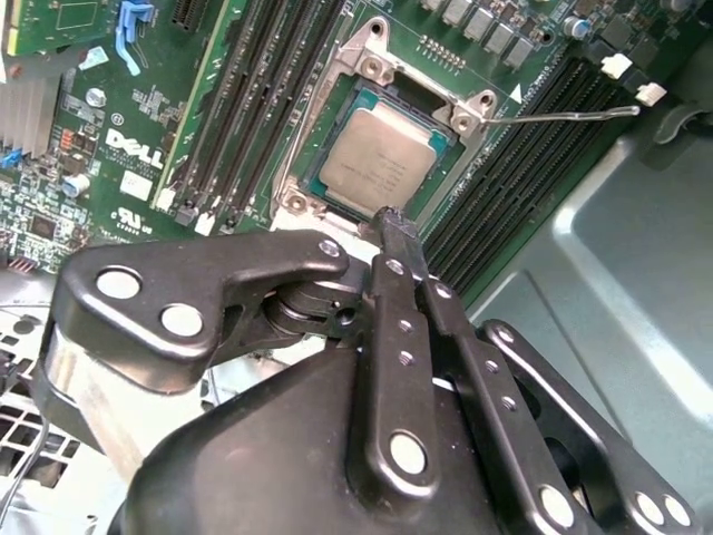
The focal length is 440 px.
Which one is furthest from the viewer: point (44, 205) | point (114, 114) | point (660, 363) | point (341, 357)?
point (44, 205)

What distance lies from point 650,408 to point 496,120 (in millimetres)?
121

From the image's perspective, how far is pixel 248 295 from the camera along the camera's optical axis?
0.095 metres

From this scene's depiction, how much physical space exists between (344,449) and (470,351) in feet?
0.139

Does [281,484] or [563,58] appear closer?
[281,484]

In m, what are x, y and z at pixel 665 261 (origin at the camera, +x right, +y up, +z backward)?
(0.115, 0.001, -0.161)

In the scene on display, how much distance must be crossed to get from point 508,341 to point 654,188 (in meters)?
0.114

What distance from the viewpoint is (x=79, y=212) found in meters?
0.219

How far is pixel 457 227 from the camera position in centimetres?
22.5

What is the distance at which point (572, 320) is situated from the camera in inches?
7.22

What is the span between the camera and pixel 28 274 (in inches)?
10.08

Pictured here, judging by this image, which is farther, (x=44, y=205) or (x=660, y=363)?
(x=44, y=205)

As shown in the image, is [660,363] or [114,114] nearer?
[660,363]

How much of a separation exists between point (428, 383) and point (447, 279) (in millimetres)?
160

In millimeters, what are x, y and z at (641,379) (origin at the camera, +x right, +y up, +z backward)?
(96, -39, -146)

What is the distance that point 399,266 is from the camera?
126 millimetres

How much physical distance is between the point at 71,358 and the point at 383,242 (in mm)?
91

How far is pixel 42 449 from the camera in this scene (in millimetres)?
231

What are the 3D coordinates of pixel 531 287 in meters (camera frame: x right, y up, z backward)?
(0.086, -0.011, -0.215)

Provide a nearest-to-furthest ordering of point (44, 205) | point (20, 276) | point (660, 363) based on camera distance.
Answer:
point (660, 363) < point (44, 205) < point (20, 276)

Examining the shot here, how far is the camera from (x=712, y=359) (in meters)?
0.133

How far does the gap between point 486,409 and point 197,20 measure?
172mm

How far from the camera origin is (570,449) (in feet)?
0.332
